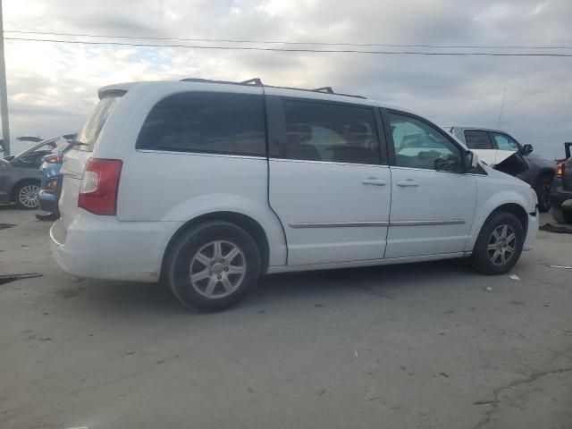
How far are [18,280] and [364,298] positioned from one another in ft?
11.2

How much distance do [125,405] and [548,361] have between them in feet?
8.89

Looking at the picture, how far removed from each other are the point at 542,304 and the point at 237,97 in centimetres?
332

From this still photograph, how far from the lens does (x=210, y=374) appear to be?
9.98 feet

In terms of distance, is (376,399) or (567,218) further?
(567,218)

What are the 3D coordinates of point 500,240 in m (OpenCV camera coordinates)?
(2.35, 0.29, 5.48)

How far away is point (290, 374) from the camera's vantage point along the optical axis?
10.1 feet

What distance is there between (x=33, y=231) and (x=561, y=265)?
7.76 meters

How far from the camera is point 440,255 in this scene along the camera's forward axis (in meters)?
5.17

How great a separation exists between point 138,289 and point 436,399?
2893mm

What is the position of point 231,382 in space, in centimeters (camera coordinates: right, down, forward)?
(-32, 99, 296)

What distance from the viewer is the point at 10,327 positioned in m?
3.73

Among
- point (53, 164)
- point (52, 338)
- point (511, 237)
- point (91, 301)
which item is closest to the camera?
point (52, 338)

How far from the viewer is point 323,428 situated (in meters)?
2.52

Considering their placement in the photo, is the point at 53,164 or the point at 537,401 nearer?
the point at 537,401

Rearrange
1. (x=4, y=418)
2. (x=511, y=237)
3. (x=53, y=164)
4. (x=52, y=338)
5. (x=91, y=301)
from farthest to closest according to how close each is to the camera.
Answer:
(x=53, y=164)
(x=511, y=237)
(x=91, y=301)
(x=52, y=338)
(x=4, y=418)

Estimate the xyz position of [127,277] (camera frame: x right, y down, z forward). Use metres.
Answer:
(-1.18, 0.47, 3.72)

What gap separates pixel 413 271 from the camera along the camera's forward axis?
5695 mm

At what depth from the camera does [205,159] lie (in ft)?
12.6

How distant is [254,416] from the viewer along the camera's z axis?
262 cm

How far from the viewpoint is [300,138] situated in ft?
14.0

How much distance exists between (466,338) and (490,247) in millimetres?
1998

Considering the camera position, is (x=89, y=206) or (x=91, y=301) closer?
(x=89, y=206)
